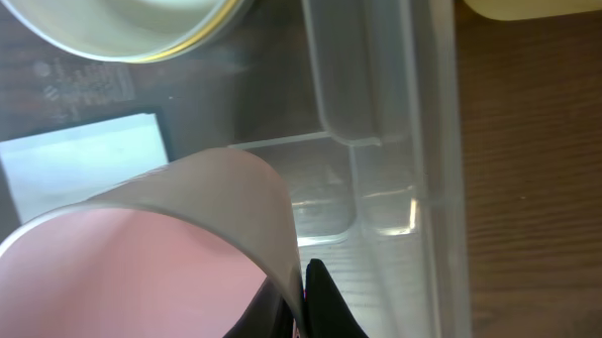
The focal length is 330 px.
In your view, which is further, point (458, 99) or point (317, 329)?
point (458, 99)

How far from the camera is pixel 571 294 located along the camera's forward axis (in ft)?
0.669

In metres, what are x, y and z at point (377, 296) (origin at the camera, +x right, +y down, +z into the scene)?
(0.051, 0.085, 0.219)

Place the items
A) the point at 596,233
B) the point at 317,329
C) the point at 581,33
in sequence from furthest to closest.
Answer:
1. the point at 596,233
2. the point at 581,33
3. the point at 317,329

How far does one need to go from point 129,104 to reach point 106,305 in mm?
135

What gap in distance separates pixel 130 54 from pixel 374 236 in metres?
0.166

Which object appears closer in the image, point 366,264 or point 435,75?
point 435,75

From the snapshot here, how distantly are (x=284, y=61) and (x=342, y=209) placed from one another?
0.096 m

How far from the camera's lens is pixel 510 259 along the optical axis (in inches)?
7.99

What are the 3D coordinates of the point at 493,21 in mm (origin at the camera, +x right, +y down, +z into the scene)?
(102, -78, 174)

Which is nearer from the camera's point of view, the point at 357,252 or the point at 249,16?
the point at 249,16

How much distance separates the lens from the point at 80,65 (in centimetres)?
19.5

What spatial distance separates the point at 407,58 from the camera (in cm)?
18.2

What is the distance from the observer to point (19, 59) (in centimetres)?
19.9

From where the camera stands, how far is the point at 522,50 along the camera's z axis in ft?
0.576

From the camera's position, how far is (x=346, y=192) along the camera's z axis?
204mm

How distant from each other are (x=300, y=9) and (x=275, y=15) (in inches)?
0.57

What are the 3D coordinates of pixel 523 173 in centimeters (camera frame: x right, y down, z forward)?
(12.9, 0.2, 19.0)

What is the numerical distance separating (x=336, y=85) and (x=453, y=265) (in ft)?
0.441

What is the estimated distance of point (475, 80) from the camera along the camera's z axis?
0.596 feet

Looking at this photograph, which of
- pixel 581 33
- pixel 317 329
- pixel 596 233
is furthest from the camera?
pixel 596 233

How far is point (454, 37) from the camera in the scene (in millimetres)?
178

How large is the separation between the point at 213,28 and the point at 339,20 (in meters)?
0.080
